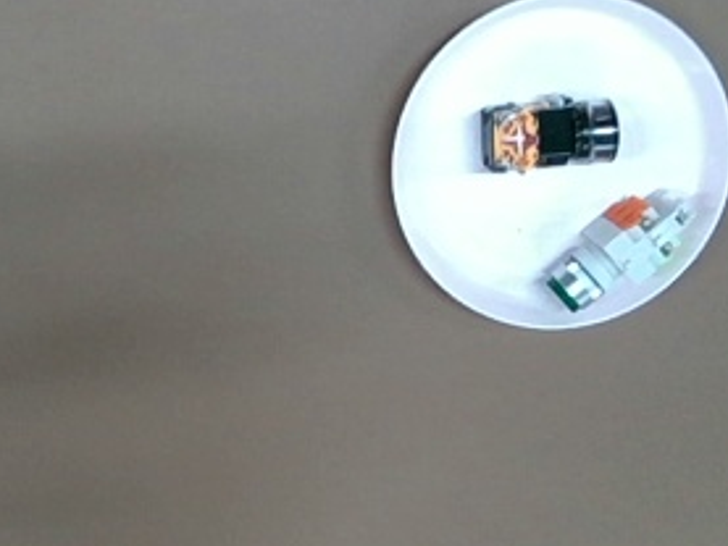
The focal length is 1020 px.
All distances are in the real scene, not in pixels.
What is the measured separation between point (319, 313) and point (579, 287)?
14.3 cm

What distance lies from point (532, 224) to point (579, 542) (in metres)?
0.20

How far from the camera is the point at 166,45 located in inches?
21.06

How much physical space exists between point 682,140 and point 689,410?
0.16 m

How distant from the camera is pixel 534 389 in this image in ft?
2.02

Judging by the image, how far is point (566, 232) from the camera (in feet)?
1.93

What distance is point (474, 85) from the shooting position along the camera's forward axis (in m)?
0.56

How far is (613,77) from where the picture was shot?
56.8cm

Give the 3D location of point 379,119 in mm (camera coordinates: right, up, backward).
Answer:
(7, 85, -562)

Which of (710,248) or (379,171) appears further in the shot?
(710,248)

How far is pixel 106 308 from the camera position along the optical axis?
0.57m

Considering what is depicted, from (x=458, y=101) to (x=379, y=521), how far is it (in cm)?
25.4

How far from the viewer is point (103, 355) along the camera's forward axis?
0.57 m

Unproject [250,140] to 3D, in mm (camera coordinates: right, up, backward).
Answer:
(-63, 73, -555)

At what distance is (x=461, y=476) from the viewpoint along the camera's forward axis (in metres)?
0.62

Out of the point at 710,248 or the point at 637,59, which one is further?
the point at 710,248

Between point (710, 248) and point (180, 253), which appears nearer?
point (180, 253)

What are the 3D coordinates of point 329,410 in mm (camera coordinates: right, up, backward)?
(-21, -80, -601)

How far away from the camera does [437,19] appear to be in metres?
0.55

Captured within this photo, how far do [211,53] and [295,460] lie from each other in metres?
0.24

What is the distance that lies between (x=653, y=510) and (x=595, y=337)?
0.389 feet
